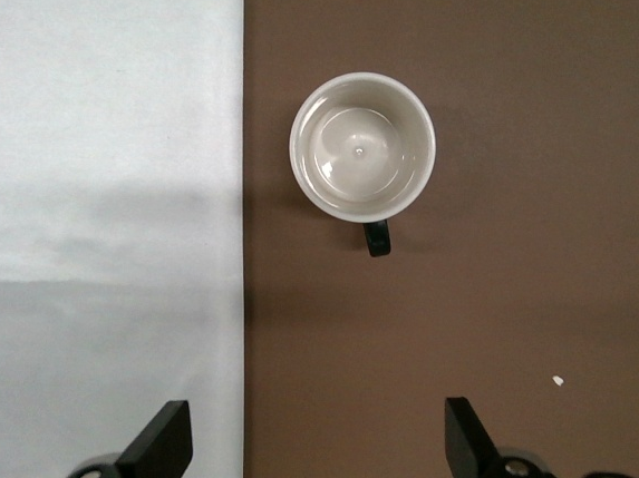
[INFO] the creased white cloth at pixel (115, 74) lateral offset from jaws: Left: 18 cm
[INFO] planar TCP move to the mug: Right: 3 cm; up: 13 cm
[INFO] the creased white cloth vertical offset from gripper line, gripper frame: Up: 18 cm
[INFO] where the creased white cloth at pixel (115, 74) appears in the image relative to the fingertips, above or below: Above
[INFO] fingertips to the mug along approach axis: 21 cm
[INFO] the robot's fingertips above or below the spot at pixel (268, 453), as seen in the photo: Above
